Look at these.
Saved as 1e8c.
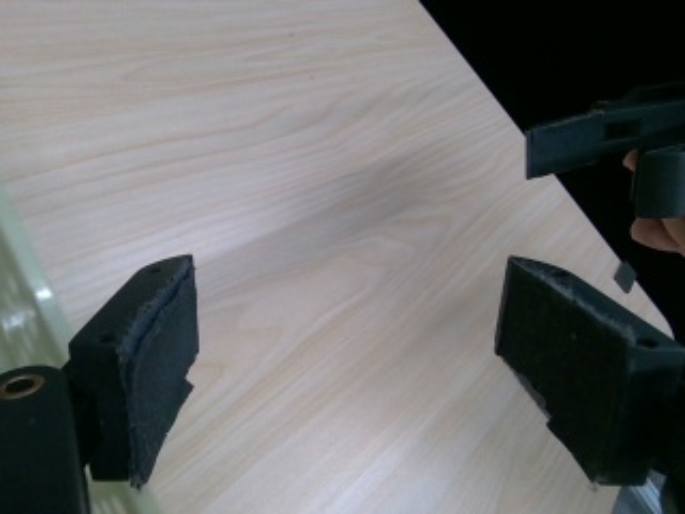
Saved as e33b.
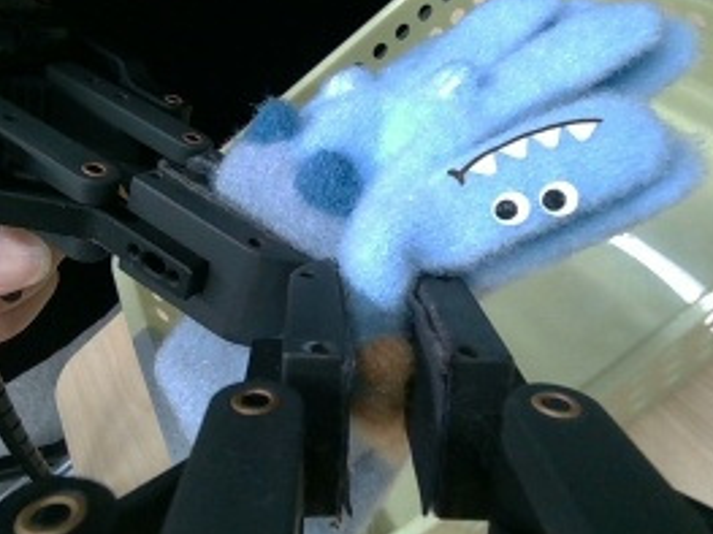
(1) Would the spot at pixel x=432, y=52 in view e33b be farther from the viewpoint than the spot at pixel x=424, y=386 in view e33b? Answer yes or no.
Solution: yes
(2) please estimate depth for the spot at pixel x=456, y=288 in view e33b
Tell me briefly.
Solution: Roughly 9.2 cm.
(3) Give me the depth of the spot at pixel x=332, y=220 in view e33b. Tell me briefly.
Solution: About 11.1 cm.
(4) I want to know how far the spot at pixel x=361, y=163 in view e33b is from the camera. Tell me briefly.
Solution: Estimated at 10.2 cm.
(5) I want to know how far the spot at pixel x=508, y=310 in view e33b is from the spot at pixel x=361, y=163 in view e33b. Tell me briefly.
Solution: About 19.7 cm, straight-line.
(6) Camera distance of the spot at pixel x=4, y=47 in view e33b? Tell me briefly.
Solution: Around 13.7 cm.
